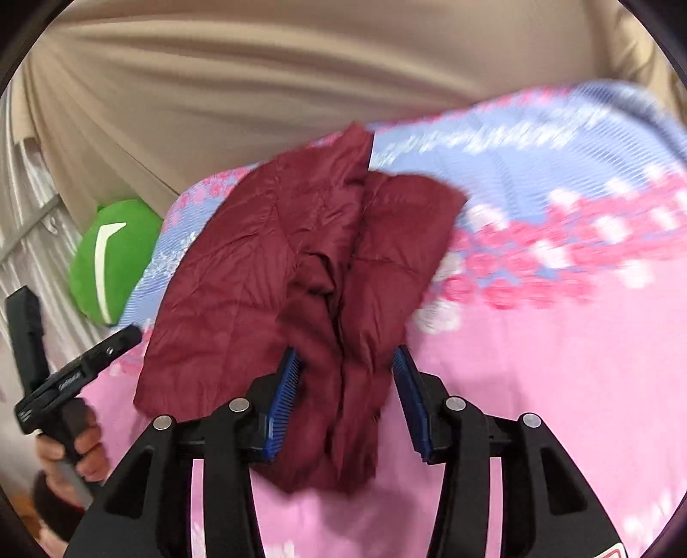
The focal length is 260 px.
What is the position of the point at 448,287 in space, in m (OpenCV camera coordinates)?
(0.086, -0.001, 0.211)

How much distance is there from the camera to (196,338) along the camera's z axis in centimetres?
16.9

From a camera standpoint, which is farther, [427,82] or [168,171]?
[168,171]

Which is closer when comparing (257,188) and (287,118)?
(257,188)

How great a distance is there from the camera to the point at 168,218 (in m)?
0.49

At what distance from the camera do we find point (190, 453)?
60mm

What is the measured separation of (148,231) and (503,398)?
746 mm

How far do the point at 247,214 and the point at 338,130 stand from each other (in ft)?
1.02

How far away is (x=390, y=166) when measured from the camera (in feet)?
1.05

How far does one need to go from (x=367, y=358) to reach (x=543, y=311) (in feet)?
0.47

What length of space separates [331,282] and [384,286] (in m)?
0.03

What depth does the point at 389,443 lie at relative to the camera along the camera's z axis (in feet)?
0.49

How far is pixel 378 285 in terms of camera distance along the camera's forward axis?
5.80 inches

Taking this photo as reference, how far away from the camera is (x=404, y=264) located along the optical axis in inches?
6.08

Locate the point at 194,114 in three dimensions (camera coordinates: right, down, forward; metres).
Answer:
(-0.282, -0.324, 0.354)

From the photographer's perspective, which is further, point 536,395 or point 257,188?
point 257,188

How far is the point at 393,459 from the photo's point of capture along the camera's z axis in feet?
0.46
